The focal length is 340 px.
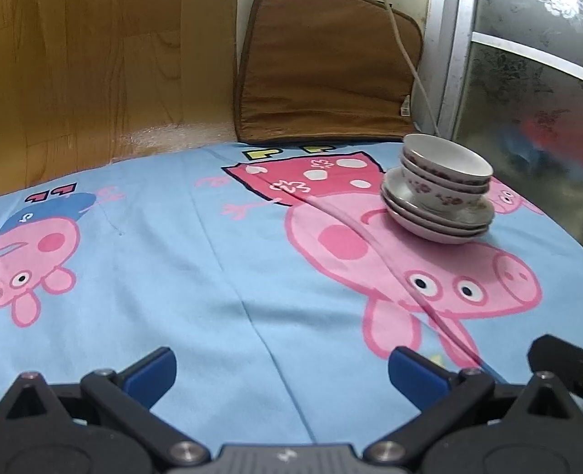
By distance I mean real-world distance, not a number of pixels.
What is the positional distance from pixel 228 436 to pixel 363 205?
258 millimetres

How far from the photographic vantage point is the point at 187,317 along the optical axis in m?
0.206

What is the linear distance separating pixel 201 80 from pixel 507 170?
595 mm

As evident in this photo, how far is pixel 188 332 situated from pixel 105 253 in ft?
0.390

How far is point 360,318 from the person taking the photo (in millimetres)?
217

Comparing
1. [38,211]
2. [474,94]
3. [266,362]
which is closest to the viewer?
[266,362]

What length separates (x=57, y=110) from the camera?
15.98 inches

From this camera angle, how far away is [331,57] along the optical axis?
536 millimetres

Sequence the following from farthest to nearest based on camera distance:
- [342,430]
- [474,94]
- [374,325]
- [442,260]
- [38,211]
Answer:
1. [474,94]
2. [38,211]
3. [442,260]
4. [374,325]
5. [342,430]

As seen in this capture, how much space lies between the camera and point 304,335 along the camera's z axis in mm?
203

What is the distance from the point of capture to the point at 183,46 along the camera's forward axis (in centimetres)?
44.9

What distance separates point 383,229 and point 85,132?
457 mm

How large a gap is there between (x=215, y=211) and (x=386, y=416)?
23.4cm

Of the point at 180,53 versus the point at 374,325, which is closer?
the point at 374,325

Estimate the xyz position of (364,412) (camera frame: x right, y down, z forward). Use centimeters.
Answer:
(4.0, 9.4, 16.3)

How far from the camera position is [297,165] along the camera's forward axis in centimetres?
42.5

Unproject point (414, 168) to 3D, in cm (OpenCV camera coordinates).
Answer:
(10.6, -6.1, 27.8)

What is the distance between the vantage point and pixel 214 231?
0.289 m

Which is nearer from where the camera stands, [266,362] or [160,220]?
[266,362]

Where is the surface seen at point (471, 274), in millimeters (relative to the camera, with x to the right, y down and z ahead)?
(158, 30, 266)

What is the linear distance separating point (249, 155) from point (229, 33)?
0.219 m

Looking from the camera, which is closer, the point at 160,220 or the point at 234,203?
the point at 160,220

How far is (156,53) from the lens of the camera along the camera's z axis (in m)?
0.437
